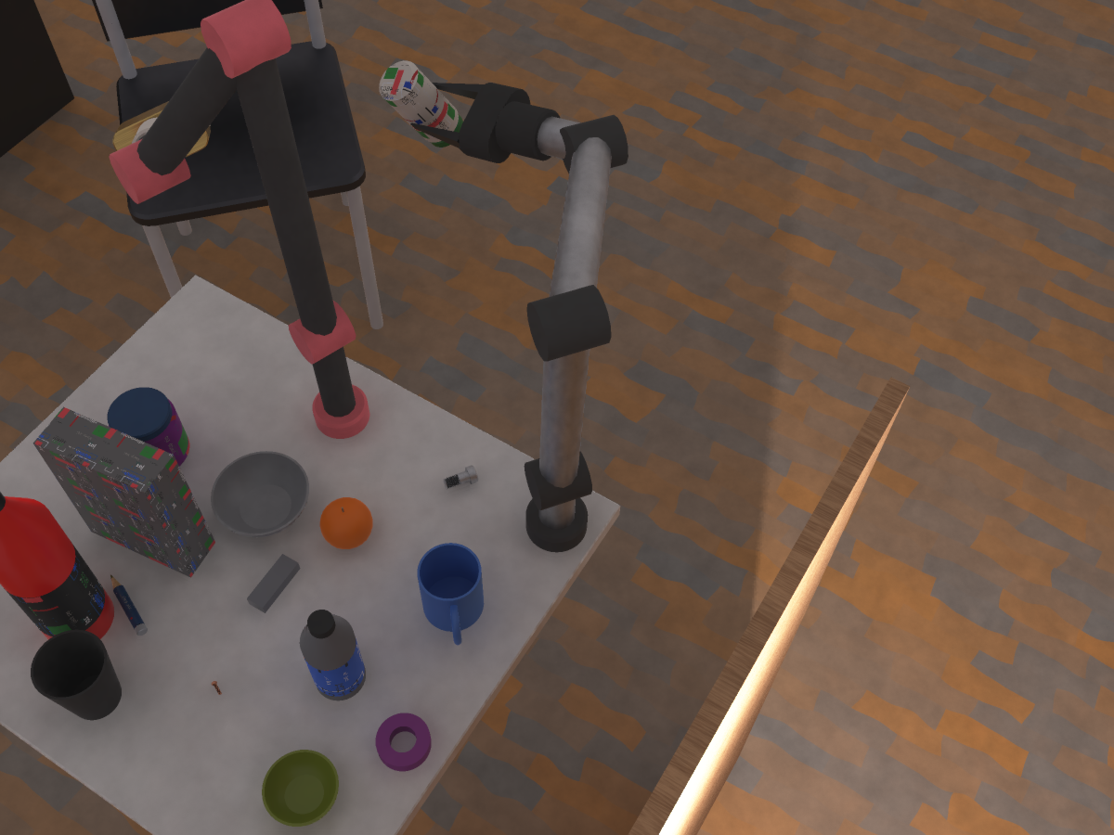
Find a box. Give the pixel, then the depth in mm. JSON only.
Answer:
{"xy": [126, 491], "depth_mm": 1385}

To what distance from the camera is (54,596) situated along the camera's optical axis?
4.512ft

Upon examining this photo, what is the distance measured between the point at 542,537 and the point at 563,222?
0.440m

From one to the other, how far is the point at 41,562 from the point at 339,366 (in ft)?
1.440

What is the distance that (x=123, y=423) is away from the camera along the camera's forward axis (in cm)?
155.7

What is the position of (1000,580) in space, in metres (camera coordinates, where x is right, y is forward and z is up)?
(0.859, 2.301, -0.316)

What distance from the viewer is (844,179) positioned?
2889 mm

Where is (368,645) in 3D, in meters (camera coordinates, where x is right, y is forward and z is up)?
(-0.239, 1.501, -0.288)

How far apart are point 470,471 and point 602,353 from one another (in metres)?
1.016

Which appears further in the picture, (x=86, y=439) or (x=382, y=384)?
(x=382, y=384)

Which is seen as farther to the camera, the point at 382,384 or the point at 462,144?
the point at 382,384

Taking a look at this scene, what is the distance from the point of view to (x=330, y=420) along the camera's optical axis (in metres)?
1.645

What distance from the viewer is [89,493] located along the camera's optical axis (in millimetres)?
1453

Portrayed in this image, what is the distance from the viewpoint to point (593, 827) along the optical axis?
6.660 ft

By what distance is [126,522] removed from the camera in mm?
1482

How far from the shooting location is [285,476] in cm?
161.7

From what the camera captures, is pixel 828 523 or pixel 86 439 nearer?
pixel 828 523

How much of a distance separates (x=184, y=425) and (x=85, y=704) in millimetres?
439
